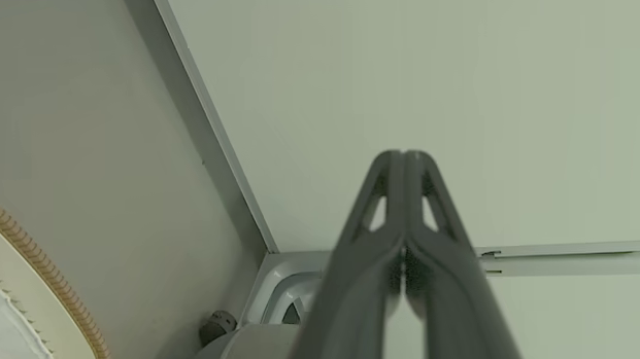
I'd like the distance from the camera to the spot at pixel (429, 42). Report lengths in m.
0.650
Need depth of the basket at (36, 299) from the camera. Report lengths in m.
0.460
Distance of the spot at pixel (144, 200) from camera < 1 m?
Yes
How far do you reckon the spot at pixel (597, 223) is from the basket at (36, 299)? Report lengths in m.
0.769
